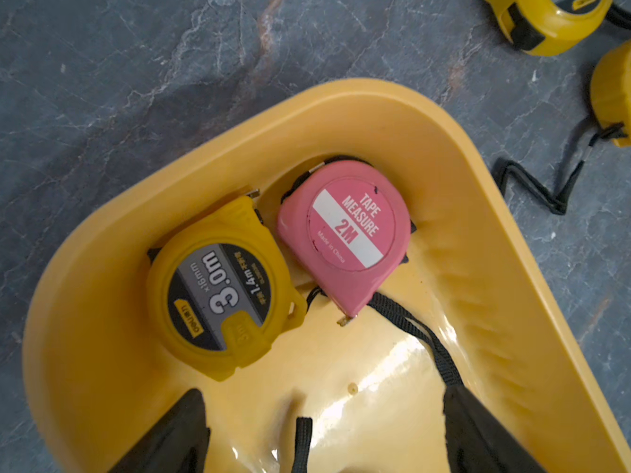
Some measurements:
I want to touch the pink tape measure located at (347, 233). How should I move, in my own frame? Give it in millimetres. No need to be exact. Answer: That's 12mm to the right, 19mm up and 70mm forward.
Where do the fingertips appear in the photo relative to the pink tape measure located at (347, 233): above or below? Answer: In the photo, the fingertips are below the pink tape measure located at (347, 233).
